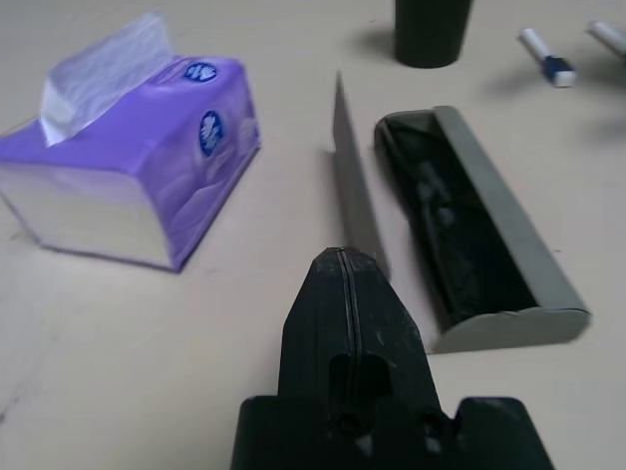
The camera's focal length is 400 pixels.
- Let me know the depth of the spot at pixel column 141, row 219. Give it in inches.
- 7.2 in
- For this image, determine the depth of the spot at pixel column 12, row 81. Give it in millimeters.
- 408 mm
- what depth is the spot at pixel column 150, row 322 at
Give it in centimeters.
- 18.1 cm
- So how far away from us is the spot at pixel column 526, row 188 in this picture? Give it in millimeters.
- 225 mm
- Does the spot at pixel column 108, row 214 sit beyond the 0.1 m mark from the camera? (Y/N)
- Y
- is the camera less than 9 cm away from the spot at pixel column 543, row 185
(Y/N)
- N
